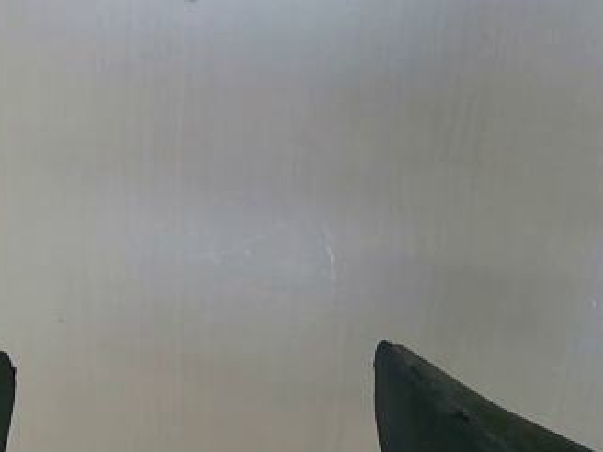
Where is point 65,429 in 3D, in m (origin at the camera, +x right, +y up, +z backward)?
(-0.106, -0.092, -0.314)

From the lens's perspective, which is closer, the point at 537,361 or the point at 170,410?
the point at 537,361

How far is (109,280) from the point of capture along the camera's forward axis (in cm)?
28.5

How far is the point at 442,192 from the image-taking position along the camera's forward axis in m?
0.236

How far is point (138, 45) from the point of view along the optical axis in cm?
25.6

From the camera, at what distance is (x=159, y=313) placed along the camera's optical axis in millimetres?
281

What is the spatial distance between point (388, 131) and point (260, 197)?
50 millimetres

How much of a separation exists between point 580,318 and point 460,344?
0.037 m

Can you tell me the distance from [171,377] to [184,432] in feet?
0.082

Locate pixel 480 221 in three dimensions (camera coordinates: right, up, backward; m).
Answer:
(0.055, 0.001, -0.234)

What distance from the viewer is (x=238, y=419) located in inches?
11.12

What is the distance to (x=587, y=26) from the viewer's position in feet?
0.696

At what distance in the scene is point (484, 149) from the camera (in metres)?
0.228

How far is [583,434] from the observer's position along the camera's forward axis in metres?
0.241

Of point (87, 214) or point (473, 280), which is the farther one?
point (87, 214)

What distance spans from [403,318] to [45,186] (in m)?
0.149

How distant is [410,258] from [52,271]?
0.484ft

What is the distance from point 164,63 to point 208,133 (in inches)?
1.14

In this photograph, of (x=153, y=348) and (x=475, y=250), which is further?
(x=153, y=348)

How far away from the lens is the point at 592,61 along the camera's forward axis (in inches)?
8.41

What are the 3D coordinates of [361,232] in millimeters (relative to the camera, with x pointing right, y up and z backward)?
(19, -2, -247)
